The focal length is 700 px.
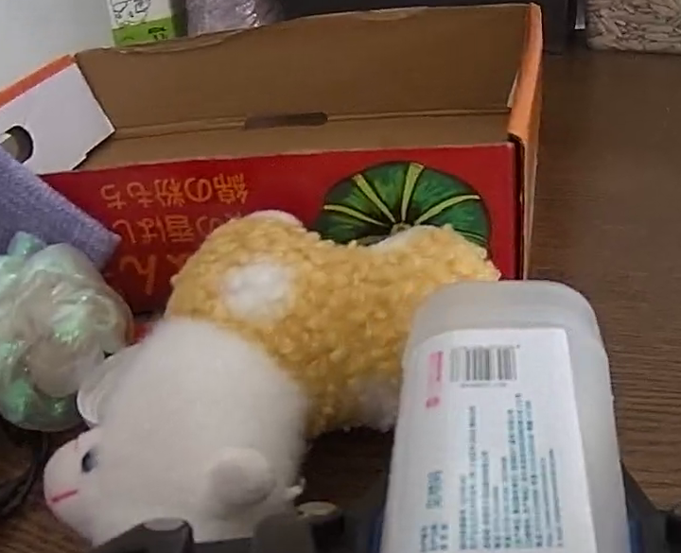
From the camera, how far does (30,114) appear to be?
43.2 centimetres

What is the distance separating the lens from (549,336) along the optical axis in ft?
0.379

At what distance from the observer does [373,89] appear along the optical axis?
43.9 centimetres

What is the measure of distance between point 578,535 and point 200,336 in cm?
11.8

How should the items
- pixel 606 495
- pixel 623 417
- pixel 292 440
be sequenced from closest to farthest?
pixel 606 495, pixel 292 440, pixel 623 417

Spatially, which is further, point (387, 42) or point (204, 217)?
point (387, 42)

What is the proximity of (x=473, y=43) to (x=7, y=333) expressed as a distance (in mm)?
312

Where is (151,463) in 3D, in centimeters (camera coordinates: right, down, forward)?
(-4.4, 4.1, 15.2)

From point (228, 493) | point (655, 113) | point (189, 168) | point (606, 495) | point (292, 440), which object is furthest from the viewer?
point (655, 113)

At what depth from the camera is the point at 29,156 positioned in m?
0.425

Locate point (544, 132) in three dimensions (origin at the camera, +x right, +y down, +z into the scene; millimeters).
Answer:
(117, -86, 396)

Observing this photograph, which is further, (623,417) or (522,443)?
(623,417)

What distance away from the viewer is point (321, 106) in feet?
1.493

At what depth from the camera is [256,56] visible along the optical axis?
0.446 m

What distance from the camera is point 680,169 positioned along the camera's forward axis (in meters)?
0.334

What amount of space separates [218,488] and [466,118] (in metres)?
0.328

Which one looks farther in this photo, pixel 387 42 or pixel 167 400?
pixel 387 42

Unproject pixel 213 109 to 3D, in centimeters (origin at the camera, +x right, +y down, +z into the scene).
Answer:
(-9.1, -11.5, 47.5)

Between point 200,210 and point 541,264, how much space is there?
13.6 centimetres

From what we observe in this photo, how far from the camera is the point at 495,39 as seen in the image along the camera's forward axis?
39.9 centimetres

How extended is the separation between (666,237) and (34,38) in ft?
2.950

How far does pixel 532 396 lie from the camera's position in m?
0.104

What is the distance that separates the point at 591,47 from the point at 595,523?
548 millimetres
